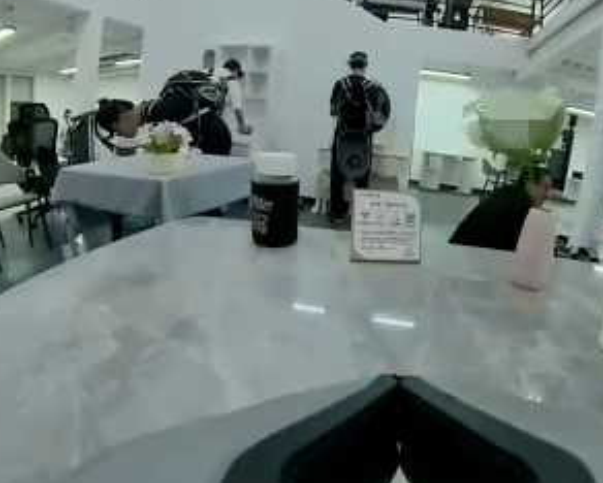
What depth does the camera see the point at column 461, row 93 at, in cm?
Roughly 447.2 centimetres
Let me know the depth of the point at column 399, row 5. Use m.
Roughly 4.052 metres
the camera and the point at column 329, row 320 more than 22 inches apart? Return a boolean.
False
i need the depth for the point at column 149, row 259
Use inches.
Roughly 19.9 inches
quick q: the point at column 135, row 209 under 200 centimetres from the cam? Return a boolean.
True
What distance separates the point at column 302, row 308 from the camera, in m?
Roughly 0.378 metres
